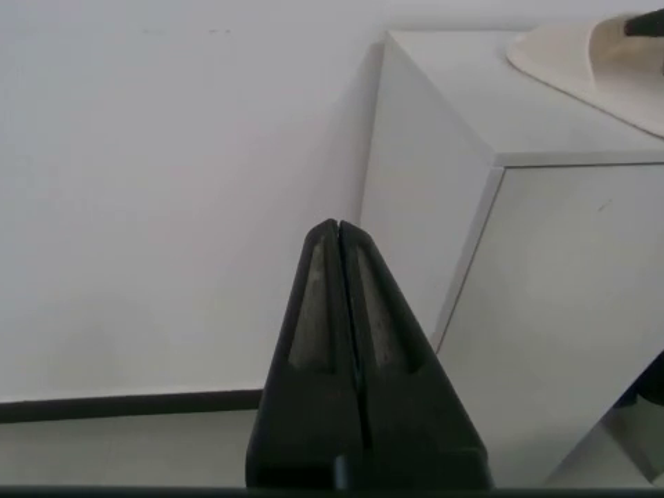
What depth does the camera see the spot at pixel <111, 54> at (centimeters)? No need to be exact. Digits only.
47

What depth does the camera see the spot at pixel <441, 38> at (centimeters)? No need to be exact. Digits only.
49

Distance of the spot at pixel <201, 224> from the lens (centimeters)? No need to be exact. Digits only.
63

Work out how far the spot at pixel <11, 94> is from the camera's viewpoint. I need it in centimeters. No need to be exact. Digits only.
48

